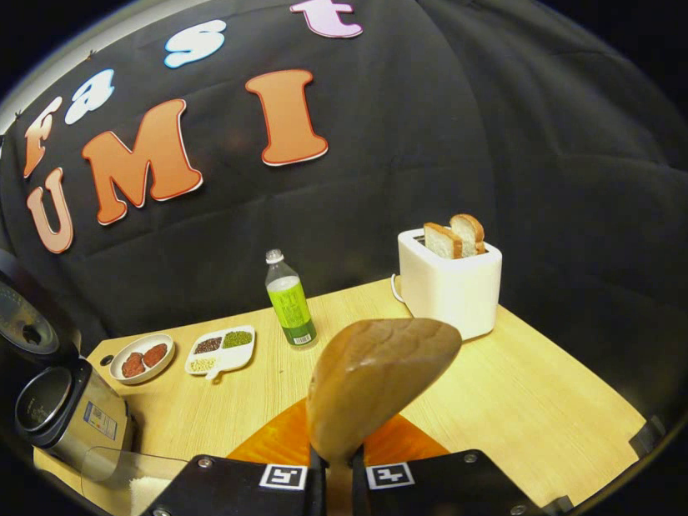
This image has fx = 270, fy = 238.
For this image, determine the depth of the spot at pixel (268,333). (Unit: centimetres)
53.1
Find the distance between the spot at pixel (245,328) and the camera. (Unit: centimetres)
54.1
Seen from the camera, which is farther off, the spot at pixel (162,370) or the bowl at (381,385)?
spot at pixel (162,370)
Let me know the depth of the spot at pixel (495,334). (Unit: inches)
14.5
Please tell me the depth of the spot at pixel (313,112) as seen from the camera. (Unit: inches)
21.2
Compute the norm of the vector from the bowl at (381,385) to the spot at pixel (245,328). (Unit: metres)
0.546
